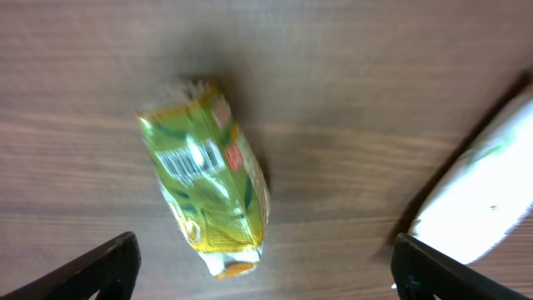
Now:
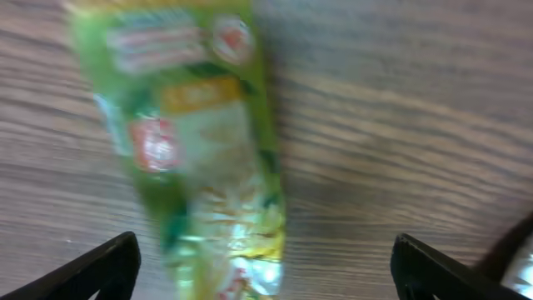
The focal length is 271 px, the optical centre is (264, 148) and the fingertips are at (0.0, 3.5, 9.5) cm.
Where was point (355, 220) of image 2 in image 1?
[307, 209]
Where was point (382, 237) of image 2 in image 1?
[327, 219]
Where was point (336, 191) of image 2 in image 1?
[293, 193]
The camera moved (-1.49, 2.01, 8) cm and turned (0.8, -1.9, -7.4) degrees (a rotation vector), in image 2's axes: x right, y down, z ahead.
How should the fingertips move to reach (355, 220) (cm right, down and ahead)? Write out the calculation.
Match in image 1: (307, 209)
Lens distortion: small
Corrected for the turn = (307, 209) rotated by (-0.8, 1.9, 7.4) degrees = (308, 219)
Parallax in x = 308 - 355 = -47 px
Pixels from centre = 308 - 264 = 44 px
Depth = (focal length * move right - pixels from centre * move ahead) / parallax = (271 * (-1.49) - 44 * 8) / (-47) = (-403.79 - 352) / (-47) = -755.79 / (-47) = 16.1 cm
Right of the camera = (x - centre x) * depth / focal length = (355 - 264) * 16.1 / 271 = 5.4 cm
Down from the camera = (y - centre y) * depth / focal length = (220 - 148) * 16.1 / 271 = 4.3 cm
From the fingertips = (right, down, depth) - fingertips = (5.4, 4.3, 16.1) - (0.0, 3.5, 9.5) = (5.4, 0.8, 6.6) cm
If I closed now, would that point be between the fingertips? no
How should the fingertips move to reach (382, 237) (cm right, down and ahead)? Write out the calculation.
Match in image 1: (327, 219)
Lens distortion: small
Corrected for the turn = (327, 219) rotated by (-0.8, 1.9, 7.4) degrees = (327, 232)
Parallax in x = 327 - 382 = -55 px
Pixels from centre = 327 - 264 = 63 px
Depth = (focal length * move right - pixels from centre * move ahead) / parallax = (271 * (-1.49) - 63 * 8) / (-55) = (-403.79 - 504) / (-55) = -907.79 / (-55) = 16.5 cm
Right of the camera = (x - centre x) * depth / focal length = (382 - 264) * 16.5 / 271 = 7.2 cm
Down from the camera = (y - centre y) * depth / focal length = (237 - 148) * 16.5 / 271 = 5.4 cm
From the fingertips = (right, down, depth) - fingertips = (7.2, 5.4, 16.5) - (0.0, 3.5, 9.5) = (7.2, 1.9, 7.0) cm
If I closed now, would that point be between the fingertips? no
